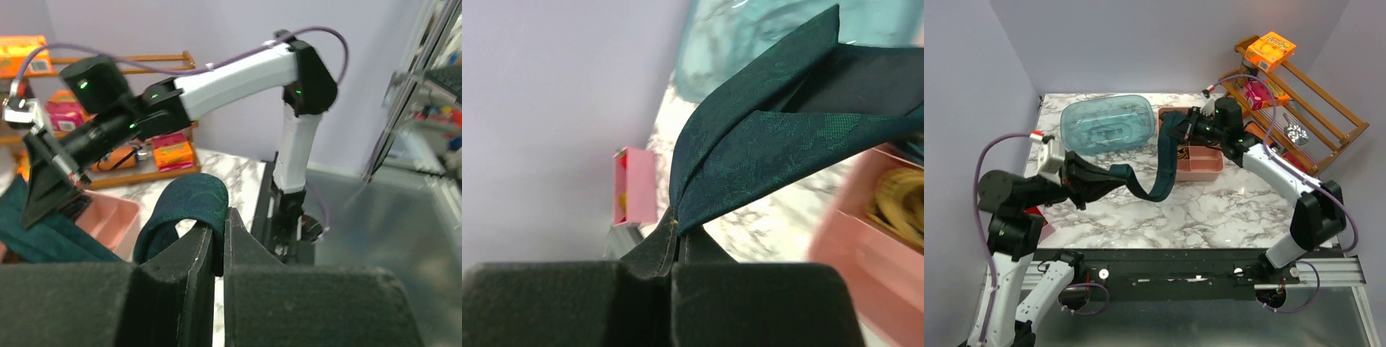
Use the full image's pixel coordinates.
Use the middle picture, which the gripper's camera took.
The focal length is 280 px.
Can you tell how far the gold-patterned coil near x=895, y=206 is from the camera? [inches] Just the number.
8.8
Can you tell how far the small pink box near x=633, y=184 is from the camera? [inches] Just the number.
24.1
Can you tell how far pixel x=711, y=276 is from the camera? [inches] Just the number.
1.3
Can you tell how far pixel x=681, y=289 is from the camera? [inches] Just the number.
1.3
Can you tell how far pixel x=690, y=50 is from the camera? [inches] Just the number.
24.2
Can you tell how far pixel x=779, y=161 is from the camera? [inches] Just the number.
3.7
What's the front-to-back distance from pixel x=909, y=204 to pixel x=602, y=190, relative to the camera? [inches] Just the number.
20.8
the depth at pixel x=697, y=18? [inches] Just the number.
24.1
